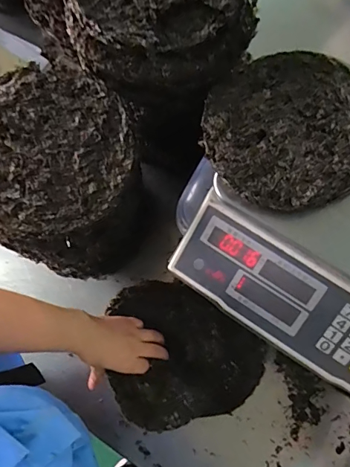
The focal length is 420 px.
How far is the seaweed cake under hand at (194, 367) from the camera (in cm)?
66.3
